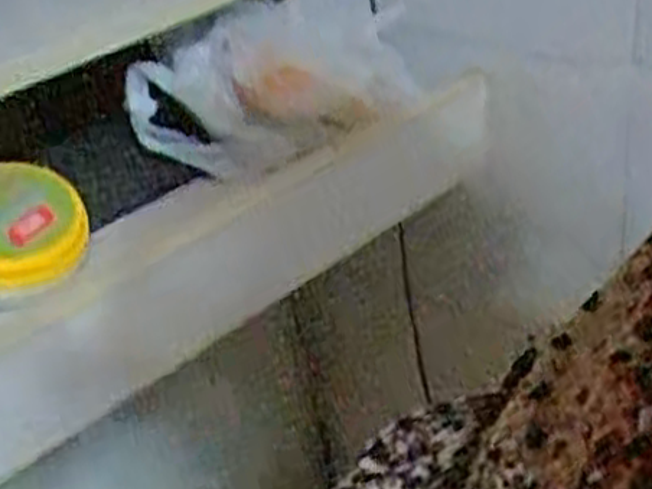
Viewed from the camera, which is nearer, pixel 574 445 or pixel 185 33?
pixel 574 445

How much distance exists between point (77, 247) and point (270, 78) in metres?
0.166

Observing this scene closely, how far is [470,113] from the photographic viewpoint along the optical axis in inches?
27.86

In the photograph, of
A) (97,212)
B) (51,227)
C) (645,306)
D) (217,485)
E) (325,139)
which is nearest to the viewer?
(645,306)

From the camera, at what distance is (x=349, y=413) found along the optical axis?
3.043 feet

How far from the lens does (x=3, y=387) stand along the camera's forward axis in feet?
1.577

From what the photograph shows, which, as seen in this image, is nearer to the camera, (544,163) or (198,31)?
(198,31)

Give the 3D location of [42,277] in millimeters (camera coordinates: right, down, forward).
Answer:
(-163, 19, 589)

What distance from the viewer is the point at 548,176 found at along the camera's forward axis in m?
0.745

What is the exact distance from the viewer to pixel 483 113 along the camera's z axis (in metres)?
0.712

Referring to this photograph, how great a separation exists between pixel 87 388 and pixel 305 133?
8.71 inches

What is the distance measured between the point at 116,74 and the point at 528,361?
15.82 inches

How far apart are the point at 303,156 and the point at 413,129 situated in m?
0.085

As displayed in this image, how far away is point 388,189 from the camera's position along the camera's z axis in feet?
2.220

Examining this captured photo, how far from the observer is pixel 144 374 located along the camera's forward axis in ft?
1.851

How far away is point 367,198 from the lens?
0.662 m

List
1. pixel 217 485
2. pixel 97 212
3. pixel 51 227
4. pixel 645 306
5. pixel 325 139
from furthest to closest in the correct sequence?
pixel 217 485 > pixel 97 212 > pixel 325 139 > pixel 51 227 > pixel 645 306

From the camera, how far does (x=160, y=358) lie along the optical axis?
56.6cm

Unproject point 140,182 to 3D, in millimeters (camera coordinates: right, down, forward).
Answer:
(-130, -44, 721)

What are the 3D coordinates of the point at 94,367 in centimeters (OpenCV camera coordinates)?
(-11.8, 6.2, 52.2)

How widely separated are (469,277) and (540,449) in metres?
0.460

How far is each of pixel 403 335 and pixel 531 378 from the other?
586 mm

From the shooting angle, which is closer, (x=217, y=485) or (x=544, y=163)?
(x=544, y=163)
